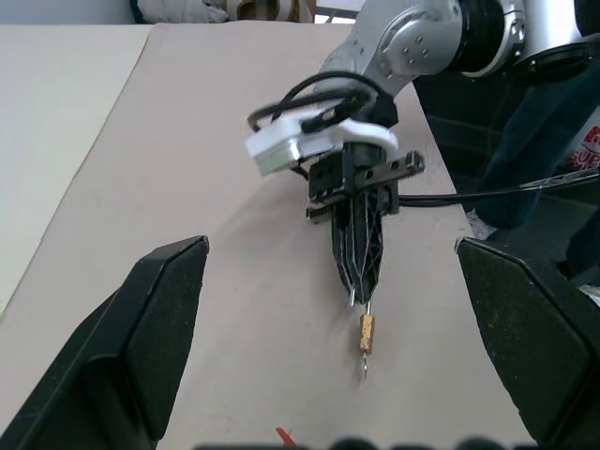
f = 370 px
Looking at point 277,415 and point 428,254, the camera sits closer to point 277,415.
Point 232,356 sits 24.4 cm from the camera.
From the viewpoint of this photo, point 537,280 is 7.2 cm away.
